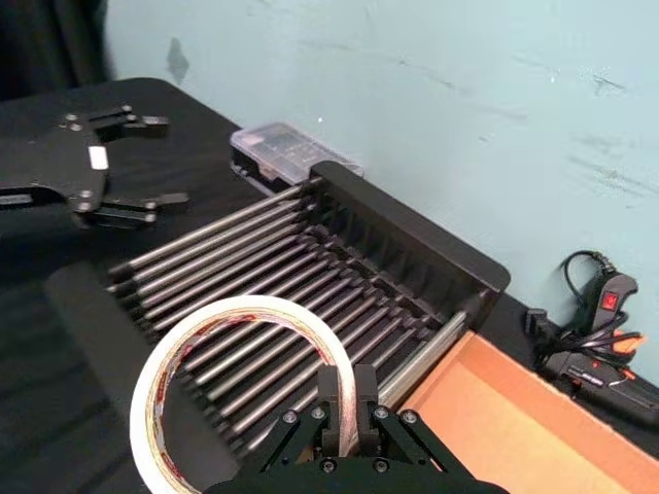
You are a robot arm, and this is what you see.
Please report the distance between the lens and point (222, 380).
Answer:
Point (222, 380) appears at a camera distance of 12.5 inches.
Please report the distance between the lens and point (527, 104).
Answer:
Point (527, 104) appears at a camera distance of 13.4 inches.
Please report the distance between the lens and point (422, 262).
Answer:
Point (422, 262) appears at a camera distance of 14.2 inches.
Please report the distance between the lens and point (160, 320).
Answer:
Point (160, 320) appears at a camera distance of 13.6 inches.
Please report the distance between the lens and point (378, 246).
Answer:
Point (378, 246) appears at a camera distance of 15.6 inches.
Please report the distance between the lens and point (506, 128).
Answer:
Point (506, 128) appears at a camera distance of 14.3 inches.
